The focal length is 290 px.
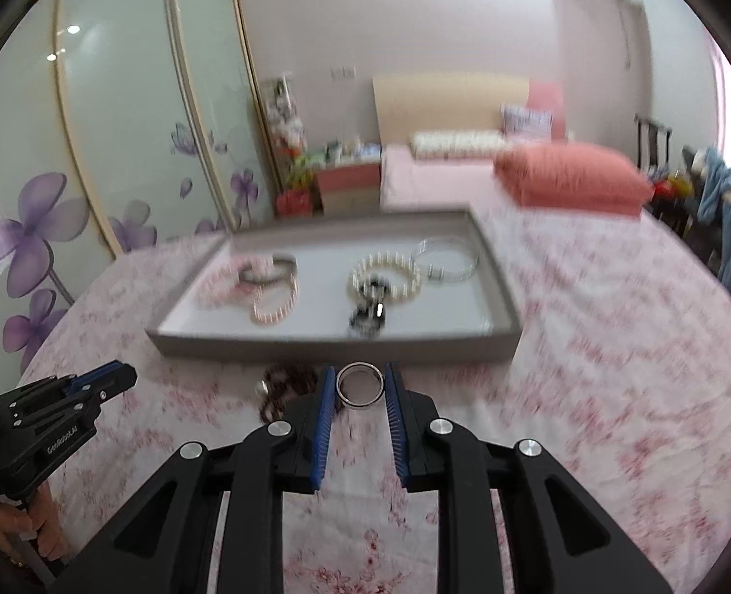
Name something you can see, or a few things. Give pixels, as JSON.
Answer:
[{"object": "dark bead necklace", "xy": [285, 384]}, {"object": "silver ring", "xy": [360, 387]}]

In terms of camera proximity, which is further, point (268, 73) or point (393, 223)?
point (268, 73)

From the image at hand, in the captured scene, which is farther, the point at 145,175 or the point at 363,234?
the point at 145,175

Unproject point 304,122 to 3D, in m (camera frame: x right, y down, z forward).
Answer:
(-0.458, -1.337, 1.926)

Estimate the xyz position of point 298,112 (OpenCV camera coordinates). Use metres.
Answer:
(-0.506, -1.404, 1.876)

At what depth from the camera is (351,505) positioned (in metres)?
0.13

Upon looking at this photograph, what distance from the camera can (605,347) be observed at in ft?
0.59

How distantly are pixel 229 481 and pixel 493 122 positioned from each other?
2.35m

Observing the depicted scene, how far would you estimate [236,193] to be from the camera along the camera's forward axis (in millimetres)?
1634

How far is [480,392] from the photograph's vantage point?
180 millimetres

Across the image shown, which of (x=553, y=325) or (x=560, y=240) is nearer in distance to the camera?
(x=553, y=325)

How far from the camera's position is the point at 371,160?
5.878 feet

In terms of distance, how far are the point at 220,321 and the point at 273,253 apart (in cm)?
12.5

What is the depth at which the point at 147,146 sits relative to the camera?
896 millimetres

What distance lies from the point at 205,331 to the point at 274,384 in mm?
115

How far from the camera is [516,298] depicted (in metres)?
0.24

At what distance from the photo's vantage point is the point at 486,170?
1417 millimetres

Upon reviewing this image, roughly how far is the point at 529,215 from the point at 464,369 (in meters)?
0.29
